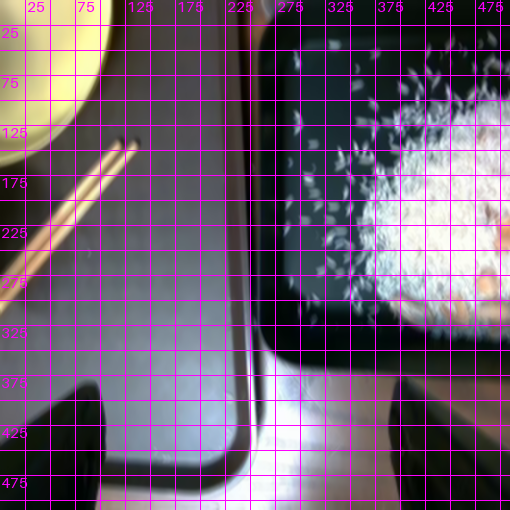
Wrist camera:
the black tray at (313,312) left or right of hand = right
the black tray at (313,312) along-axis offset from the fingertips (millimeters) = 169
